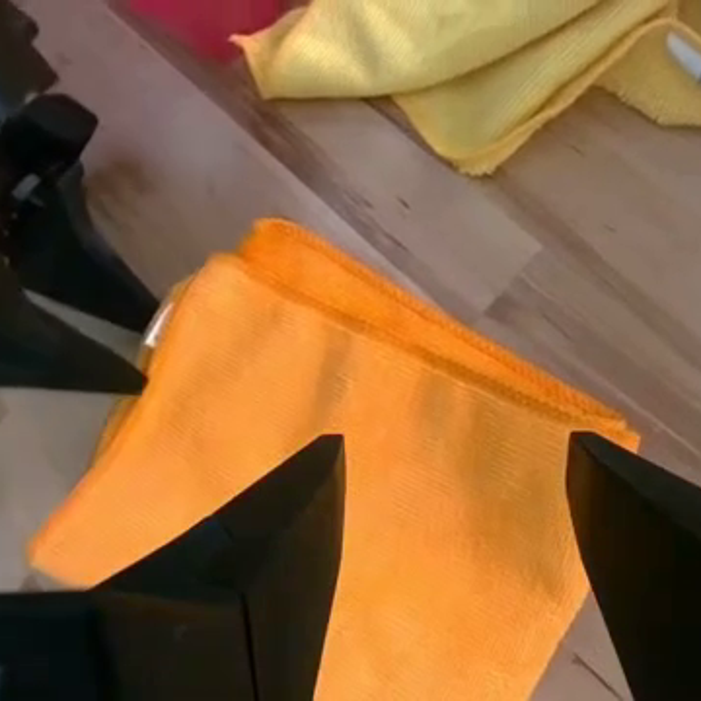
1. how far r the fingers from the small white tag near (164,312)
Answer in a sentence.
The gap from the gripper tips to the small white tag near (164,312) is around 18.3 centimetres.
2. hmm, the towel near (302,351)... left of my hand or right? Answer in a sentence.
With the gripper as reference, the towel near (302,351) sits to the left.
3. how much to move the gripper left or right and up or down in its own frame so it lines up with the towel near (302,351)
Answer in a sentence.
Aligning the claw with the towel near (302,351) in the gripper frame takes 4.9 centimetres left and 2.9 centimetres down.
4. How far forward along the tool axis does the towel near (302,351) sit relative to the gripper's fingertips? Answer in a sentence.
The along-axis distance from the fingertips to the towel near (302,351) works out to 13.2 centimetres.
